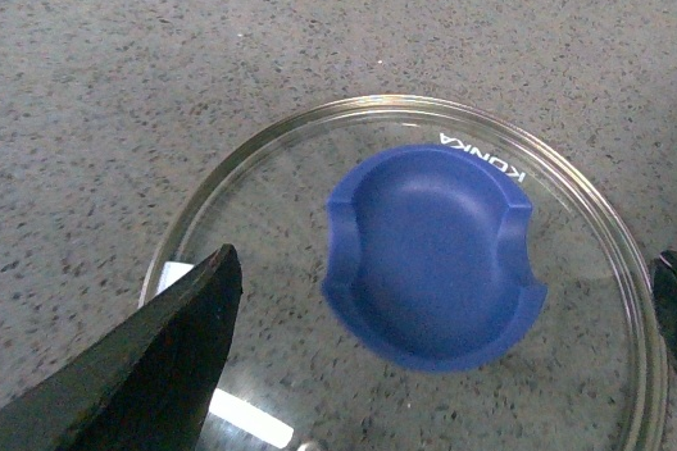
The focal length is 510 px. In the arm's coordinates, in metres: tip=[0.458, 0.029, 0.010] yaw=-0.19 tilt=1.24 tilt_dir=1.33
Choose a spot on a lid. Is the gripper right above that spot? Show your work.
Lid: pixel (576, 388)
Going straight down, the gripper lands at: (414, 319)
Offset right in the picture ≈ 0.059 m
Offset up in the picture ≈ -0.001 m
Picture right, in the arm's axes = (cos(yaw), sin(yaw)) = (cos(-0.19), sin(-0.19)) = (0.982, -0.189)
Picture up, in the arm's axes = (-sin(yaw), cos(yaw)) = (0.189, 0.982)
Move = offset right × picture right + offset up × picture up = 0.059 × (0.982, -0.189) + (-0.001) × (0.189, 0.982) = (0.058, -0.012) m
Goal = tip + move = (0.458, 0.029) + (0.058, -0.012) = (0.516, 0.017) m
Length of the move = √(0.058² + (-0.012)²) = 0.059 m
Lined up (within 0.02 m)? 0.059 ≥ 0.02, so no
